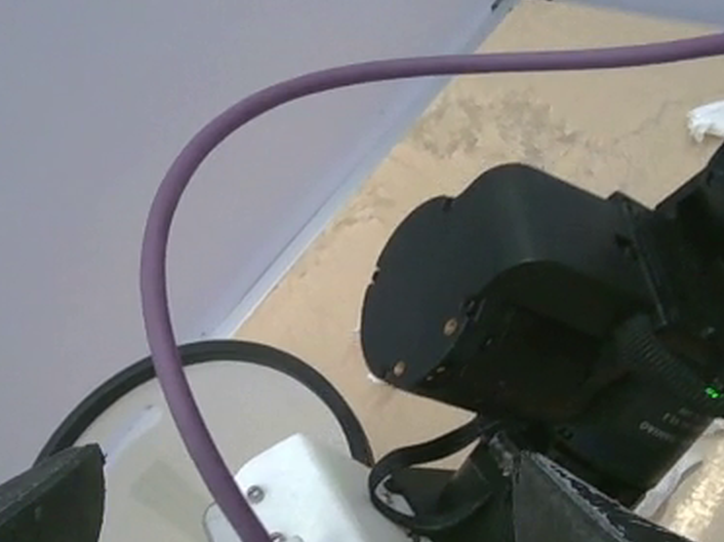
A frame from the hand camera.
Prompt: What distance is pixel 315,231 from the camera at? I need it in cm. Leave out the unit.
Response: 79.3

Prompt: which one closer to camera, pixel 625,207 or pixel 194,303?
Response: pixel 625,207

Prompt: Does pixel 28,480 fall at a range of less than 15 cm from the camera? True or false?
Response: true

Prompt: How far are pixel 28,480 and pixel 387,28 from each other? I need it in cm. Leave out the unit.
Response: 75.4

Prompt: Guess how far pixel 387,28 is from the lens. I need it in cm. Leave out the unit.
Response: 81.2

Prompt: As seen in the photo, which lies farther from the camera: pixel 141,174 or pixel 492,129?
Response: pixel 492,129

